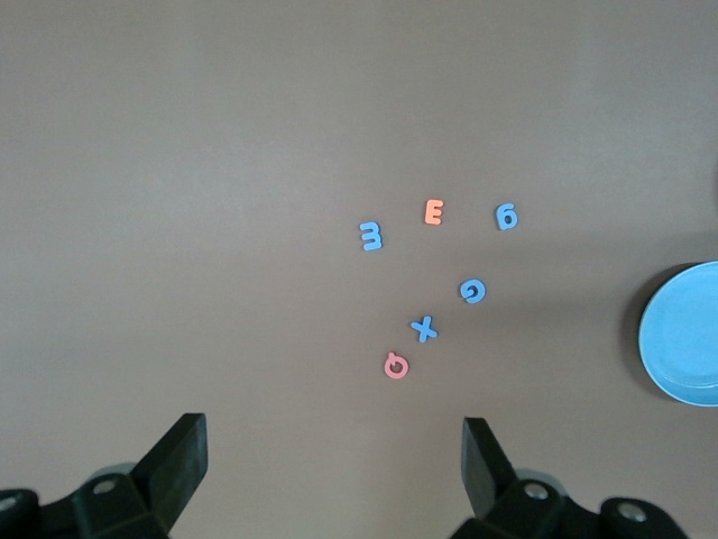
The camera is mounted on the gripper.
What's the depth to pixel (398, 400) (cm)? approx. 62.5 centimetres
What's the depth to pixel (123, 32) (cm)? approx. 57.4 centimetres
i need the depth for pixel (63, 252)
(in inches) approx. 24.4 inches
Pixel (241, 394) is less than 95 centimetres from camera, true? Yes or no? yes
